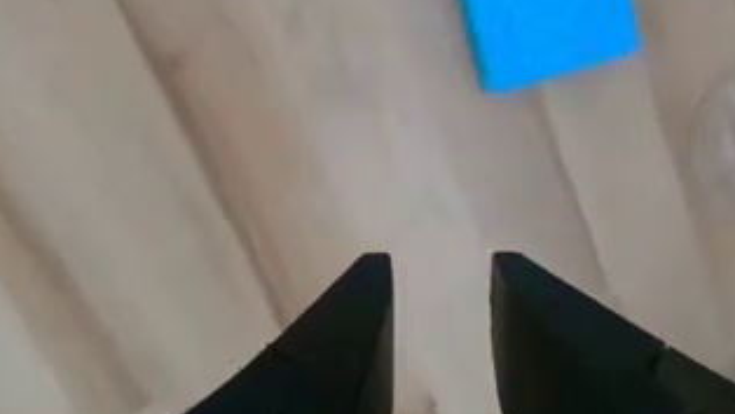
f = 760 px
- pixel [85, 382] z distance from camera: 0.321 meters
- estimated depth of pixel [326, 370]: 0.071 meters
- depth of pixel [450, 396]: 0.347 meters
- sensor-to-pixel [462, 139] distance: 0.311 meters
- larger camera distance pixel [71, 31] or pixel [675, 302]: pixel [675, 302]
- 3D distance between pixel [675, 302] and pixel [331, 260]: 0.161 meters
- lens-to-pixel [331, 260] distance: 0.320 meters
